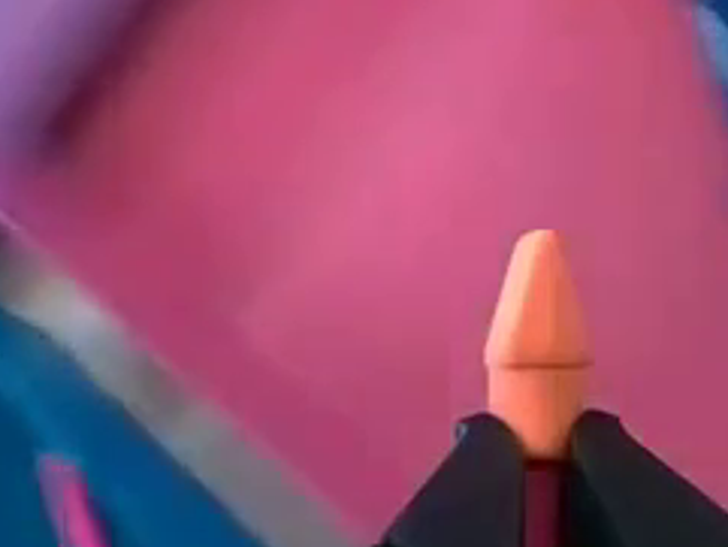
(1) Could you work out the distance between pixel 714,448 and pixel 155,460, in meters? Format: JSON
Solution: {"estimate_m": 0.154}
(2) Nearer to camera: pixel 19,448, or pixel 660,370? Format: JSON
Solution: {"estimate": "pixel 660,370"}
(3) i need the depth for pixel 155,460
Use meters. Format: JSON
Solution: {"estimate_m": 0.284}
(4) Please compare pixel 714,448 and pixel 237,125 and say which is nearer to the camera. Format: JSON
Solution: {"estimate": "pixel 714,448"}
(5) Now find how far pixel 237,125 is from pixel 660,370. Use meters. Format: JSON
Solution: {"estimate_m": 0.152}
(6) Give me the range from the camera to pixel 309,485. Use meters. Format: JSON
Solution: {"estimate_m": 0.243}
